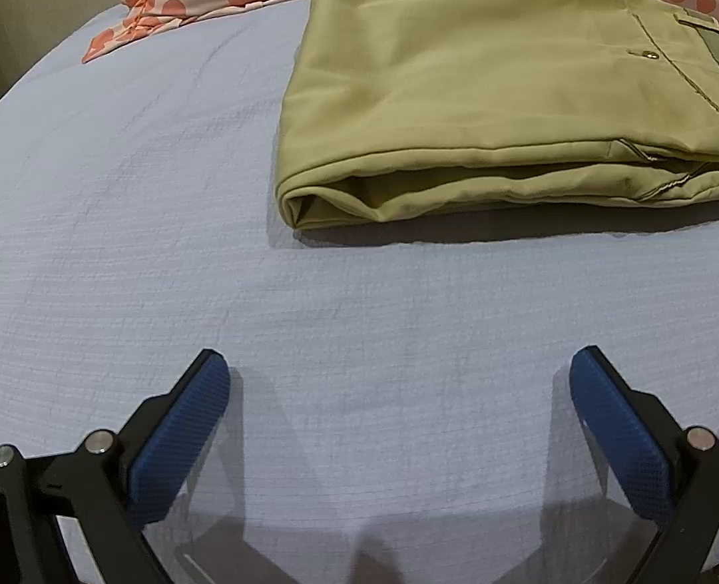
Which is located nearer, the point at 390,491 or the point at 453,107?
the point at 390,491

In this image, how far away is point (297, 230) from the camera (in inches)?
5.83

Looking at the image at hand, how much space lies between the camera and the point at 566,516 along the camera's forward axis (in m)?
0.09

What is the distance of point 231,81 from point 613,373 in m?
0.24

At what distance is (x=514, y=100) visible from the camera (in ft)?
0.50

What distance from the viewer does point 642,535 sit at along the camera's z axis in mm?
80

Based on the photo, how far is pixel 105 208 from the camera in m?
0.17

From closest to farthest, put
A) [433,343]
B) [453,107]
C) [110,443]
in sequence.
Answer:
[110,443], [433,343], [453,107]

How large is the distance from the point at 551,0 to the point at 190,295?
0.28 m

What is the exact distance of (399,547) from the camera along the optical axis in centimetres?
9.1

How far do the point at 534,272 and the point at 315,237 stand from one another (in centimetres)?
7.8

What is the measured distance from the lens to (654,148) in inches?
4.61

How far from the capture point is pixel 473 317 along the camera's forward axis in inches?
4.88

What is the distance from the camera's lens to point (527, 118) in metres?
0.13

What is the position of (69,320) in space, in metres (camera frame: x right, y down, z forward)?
(-0.118, 0.015, 0.135)

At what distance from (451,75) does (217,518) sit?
0.20 meters

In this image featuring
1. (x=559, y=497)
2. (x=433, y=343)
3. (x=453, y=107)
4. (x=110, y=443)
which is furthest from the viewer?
(x=453, y=107)

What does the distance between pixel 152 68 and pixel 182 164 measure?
0.465ft

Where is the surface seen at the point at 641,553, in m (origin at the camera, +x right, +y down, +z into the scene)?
(0.075, 0.078, 0.077)

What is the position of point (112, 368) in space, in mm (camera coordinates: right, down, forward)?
(-87, 29, 123)

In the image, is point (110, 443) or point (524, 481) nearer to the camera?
point (110, 443)

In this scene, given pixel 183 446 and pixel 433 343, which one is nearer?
pixel 183 446
